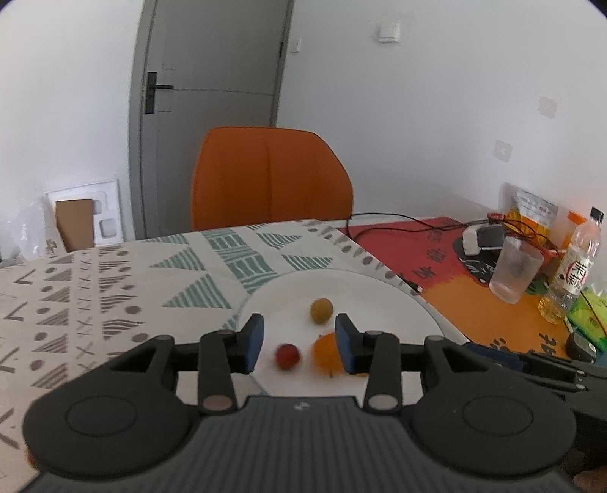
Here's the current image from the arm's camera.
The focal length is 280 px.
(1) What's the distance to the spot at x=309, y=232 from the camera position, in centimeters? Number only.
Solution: 51.3
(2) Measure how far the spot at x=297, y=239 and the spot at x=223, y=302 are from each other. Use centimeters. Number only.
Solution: 20.7
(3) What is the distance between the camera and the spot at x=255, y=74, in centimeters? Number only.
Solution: 140.4
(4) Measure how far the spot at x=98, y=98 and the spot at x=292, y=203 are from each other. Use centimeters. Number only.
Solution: 122.7
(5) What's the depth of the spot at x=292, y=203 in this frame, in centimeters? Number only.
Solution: 80.5
